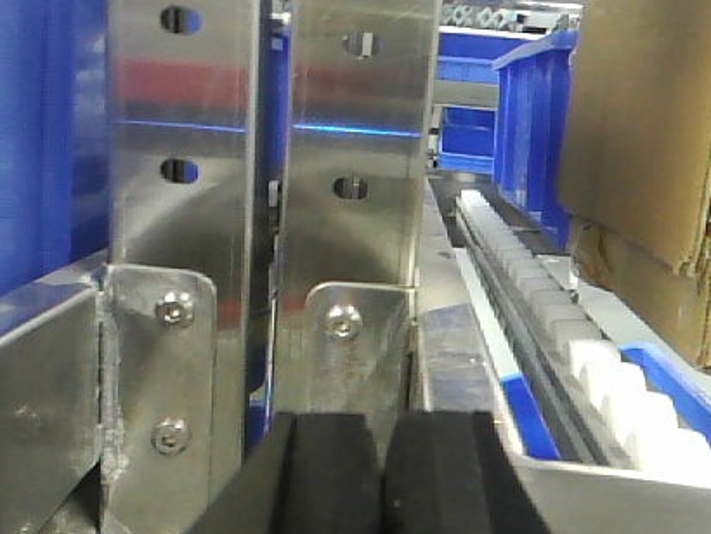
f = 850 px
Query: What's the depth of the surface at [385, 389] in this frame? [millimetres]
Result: roughly 308 millimetres
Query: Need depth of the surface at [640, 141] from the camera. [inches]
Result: roughly 16.8 inches
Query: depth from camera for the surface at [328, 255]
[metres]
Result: roughly 0.295 metres
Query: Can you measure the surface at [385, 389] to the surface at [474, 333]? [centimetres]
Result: roughly 4.3 centimetres
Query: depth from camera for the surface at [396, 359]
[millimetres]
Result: roughly 307 millimetres
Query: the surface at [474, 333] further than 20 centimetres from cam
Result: yes
